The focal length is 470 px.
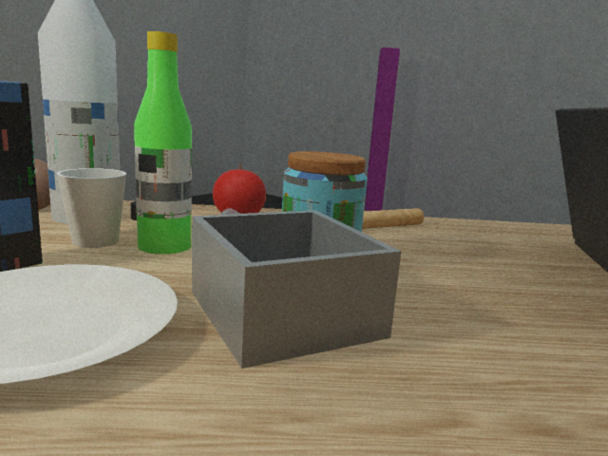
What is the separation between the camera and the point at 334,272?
1.047 ft

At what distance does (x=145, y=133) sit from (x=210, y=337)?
24.6 centimetres

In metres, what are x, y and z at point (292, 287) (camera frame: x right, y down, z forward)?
(-0.008, 0.039, 0.306)

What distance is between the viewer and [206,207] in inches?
29.40

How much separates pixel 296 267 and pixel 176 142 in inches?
10.01

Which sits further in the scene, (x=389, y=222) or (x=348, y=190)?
(x=389, y=222)

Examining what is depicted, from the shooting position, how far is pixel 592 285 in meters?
0.508

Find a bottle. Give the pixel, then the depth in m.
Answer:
(162,154), 0.486 m

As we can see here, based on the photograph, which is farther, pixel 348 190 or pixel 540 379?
pixel 348 190

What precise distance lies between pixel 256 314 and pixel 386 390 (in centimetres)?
9.4

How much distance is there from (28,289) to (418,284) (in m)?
0.355

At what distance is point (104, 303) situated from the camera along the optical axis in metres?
0.376

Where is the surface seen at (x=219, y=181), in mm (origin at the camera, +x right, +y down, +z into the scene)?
(-119, -65, 660)

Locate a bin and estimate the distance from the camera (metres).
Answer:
[292, 290], 0.307 metres

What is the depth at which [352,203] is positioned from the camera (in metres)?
0.471

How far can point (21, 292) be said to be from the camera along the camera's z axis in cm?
37.5

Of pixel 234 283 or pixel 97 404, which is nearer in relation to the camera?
pixel 97 404

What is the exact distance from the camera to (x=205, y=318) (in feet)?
1.217

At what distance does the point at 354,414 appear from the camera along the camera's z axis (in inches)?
10.52

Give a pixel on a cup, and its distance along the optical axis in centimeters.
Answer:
[93, 205], 50.2 centimeters
